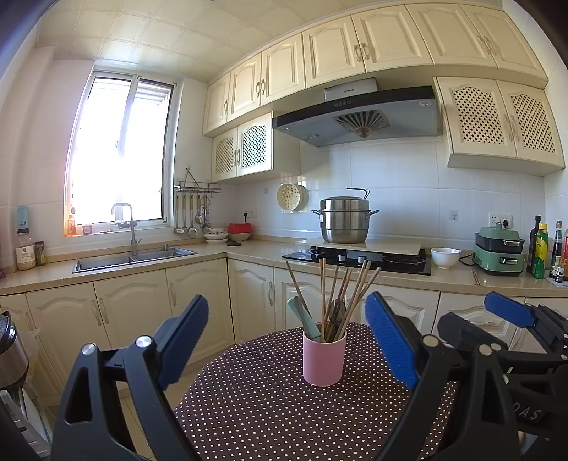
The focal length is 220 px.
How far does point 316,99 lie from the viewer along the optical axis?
117.9 cm

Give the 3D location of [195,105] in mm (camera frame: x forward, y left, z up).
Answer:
(1643, 843, 1238)

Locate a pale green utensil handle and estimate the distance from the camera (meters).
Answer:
[302, 316], 0.389 meters

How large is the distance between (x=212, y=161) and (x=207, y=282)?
1.163 meters

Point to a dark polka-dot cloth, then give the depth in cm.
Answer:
[270, 408], 29.2 cm

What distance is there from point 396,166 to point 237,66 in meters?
1.516

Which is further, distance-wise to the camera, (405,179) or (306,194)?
(306,194)

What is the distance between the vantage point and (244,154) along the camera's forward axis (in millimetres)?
1595

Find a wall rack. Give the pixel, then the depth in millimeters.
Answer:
[198, 189], 1777 millimeters

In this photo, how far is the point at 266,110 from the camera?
1.358 meters

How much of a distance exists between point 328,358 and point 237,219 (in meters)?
1.906

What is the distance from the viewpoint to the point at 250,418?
0.265 meters

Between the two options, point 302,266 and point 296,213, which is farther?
point 296,213

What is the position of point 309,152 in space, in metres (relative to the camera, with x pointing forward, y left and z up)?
(1.597, -0.180, 0.660)

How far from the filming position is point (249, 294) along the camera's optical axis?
4.273ft

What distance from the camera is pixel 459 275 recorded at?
2.237ft

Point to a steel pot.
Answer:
[344,222]

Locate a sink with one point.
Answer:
[135,257]

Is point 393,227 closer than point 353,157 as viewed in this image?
Yes

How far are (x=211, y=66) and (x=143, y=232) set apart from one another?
154.8cm

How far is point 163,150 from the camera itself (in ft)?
5.150

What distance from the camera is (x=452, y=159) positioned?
81.7 cm

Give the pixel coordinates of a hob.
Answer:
(359, 261)
